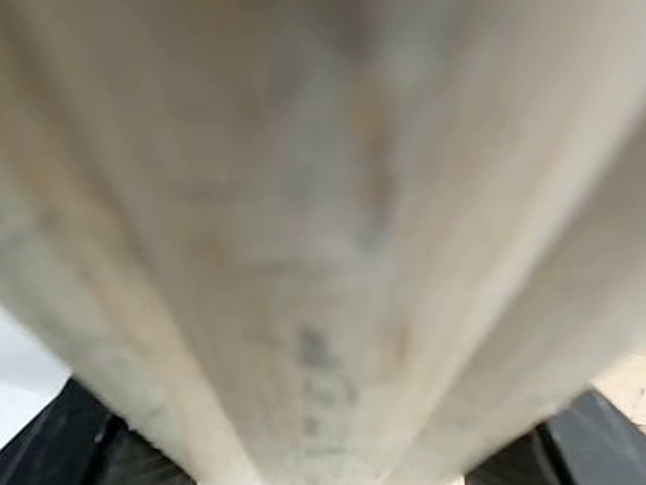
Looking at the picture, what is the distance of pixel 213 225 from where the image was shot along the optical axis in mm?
38

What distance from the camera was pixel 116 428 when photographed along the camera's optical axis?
2.44 inches

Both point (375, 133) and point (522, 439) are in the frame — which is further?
point (522, 439)

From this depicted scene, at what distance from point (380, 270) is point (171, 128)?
0.060 feet

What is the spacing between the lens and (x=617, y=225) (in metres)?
0.039

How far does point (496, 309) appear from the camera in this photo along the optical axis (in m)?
0.046

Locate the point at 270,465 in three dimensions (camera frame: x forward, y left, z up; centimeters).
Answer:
(6.8, 0.7, -3.0)

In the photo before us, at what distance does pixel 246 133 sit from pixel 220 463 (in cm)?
5.4

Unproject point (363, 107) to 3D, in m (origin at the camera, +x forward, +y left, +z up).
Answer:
(0.032, -0.002, 0.008)

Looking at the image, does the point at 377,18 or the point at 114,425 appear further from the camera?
the point at 114,425

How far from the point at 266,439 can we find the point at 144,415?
0.048 ft

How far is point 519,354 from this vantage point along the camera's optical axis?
0.171ft

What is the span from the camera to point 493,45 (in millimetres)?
30

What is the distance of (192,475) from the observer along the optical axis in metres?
0.079

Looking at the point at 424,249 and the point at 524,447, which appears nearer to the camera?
the point at 424,249

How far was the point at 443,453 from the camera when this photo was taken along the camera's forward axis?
0.068m

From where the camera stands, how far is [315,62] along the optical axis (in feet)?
0.102

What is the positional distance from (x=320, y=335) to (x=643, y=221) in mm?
27

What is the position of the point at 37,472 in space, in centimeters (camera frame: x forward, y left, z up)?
(5.9, 3.2, -2.6)
